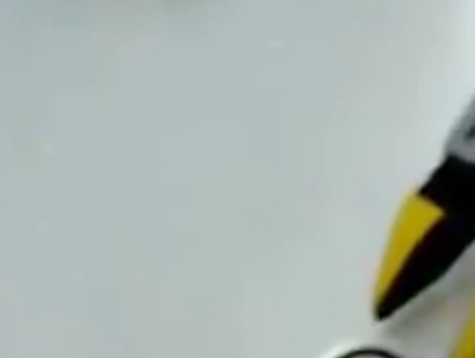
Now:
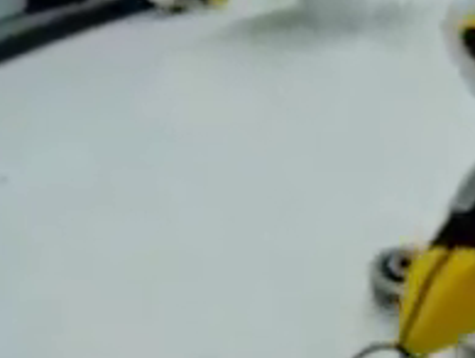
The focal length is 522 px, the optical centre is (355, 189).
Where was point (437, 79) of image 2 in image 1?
[379, 28]
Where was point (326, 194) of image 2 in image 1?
[239, 216]
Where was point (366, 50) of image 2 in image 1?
out of view
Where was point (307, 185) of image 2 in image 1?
[209, 198]
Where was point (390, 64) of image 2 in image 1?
[317, 9]
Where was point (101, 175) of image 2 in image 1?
out of view
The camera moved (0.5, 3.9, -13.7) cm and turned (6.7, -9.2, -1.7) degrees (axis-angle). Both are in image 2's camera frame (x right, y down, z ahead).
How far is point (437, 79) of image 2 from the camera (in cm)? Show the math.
Match in image 1: (379, 28)
Lens distortion: too large to triangulate
Estimated depth ≈ 61.5 cm
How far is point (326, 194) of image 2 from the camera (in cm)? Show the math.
Match in image 1: (239, 216)
Lens distortion: small
Without the rotation = (239, 216) rotated by (-6.7, 9.2, 1.7) degrees = (322, 274)
Parallax in y = 274 - 194 = 80 px
Pixels from centre = 274 - 189 = 85 px
Depth = (focal length * move down - pixels from centre * move ahead) / parallax = (522 * 3.9 - 85 * (-13.7)) / 80 = (2035.8 - (-1164.5)) / 80 = 3200.3 / 80 = 40.0 cm
